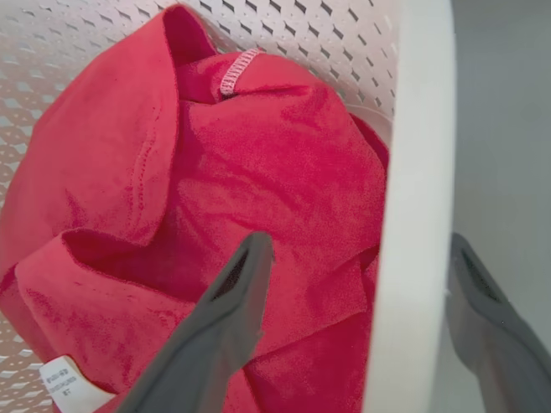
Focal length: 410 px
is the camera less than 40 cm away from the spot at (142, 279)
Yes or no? Yes.
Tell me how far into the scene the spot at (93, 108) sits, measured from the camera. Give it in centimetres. It's about 20 cm away.
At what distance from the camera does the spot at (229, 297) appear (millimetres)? About 88 mm.
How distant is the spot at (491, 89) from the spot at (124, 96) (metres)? Close to 0.18 m.
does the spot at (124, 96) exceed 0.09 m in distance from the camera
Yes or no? Yes.
